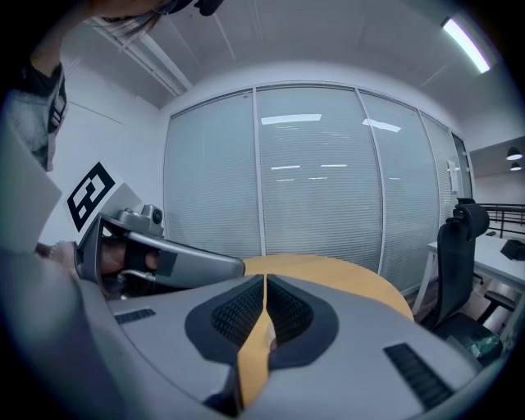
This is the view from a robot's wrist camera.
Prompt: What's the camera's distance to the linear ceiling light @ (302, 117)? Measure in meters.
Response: 0.92 m

